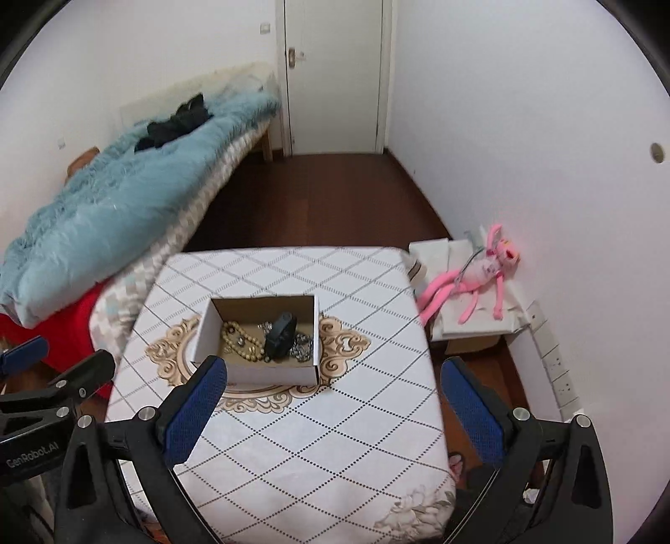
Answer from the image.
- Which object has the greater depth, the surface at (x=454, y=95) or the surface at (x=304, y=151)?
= surface at (x=304, y=151)
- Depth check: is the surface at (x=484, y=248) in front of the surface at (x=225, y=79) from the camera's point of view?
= yes
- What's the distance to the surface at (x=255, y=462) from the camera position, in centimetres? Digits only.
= 28.4
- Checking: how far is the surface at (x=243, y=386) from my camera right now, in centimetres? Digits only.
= 36.2
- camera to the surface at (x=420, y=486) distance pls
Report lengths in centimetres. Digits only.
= 25.8
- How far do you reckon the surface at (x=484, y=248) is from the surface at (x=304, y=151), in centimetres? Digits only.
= 195.4
